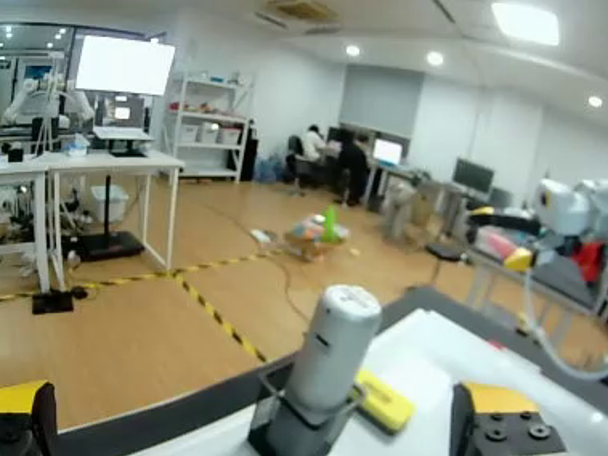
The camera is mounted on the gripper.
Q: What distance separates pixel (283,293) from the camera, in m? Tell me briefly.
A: Looking through the camera, pixel (283,293) is about 2.258 m away.
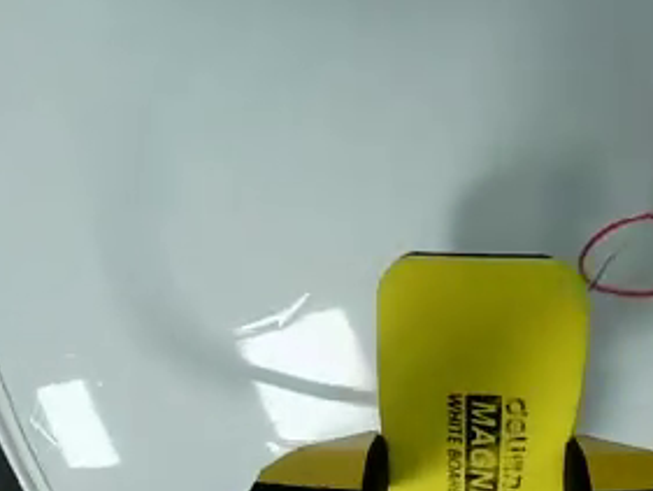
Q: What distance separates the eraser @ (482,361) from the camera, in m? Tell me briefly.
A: Looking through the camera, the eraser @ (482,361) is about 0.104 m away.
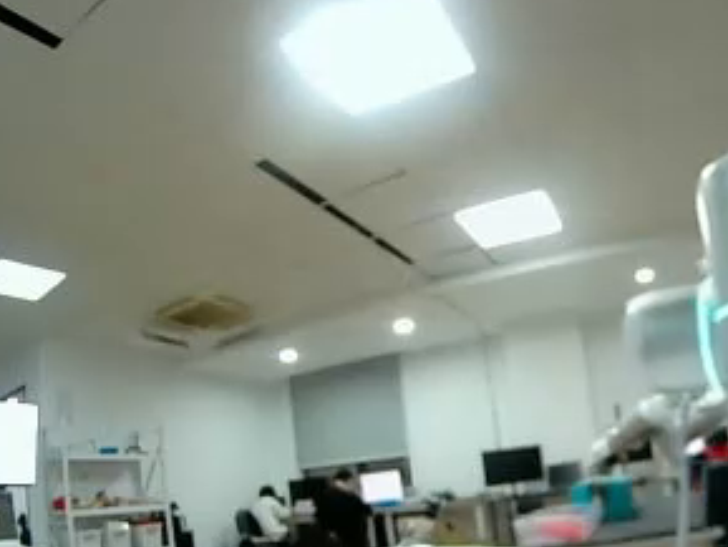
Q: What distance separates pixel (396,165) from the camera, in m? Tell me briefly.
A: Looking through the camera, pixel (396,165) is about 2.904 m away.
